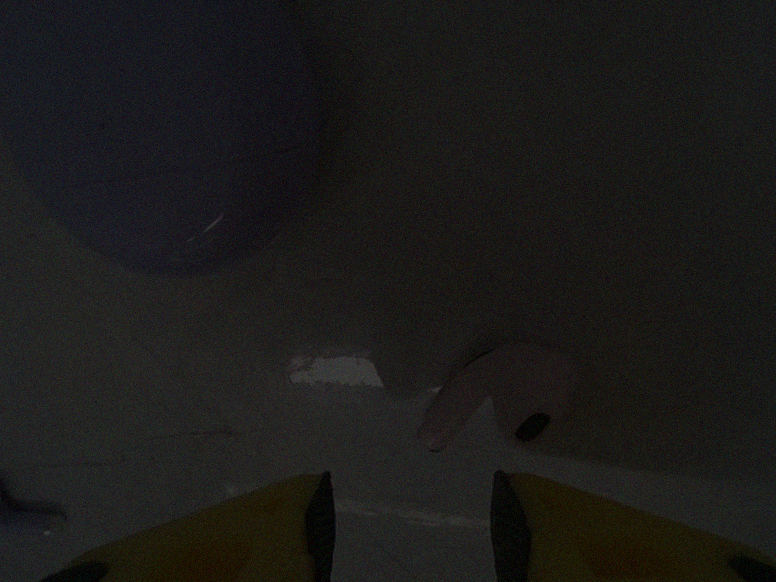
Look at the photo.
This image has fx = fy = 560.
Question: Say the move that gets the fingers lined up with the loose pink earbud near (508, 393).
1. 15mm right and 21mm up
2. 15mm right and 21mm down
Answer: 1

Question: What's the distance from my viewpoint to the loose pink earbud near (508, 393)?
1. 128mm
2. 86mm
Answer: 2

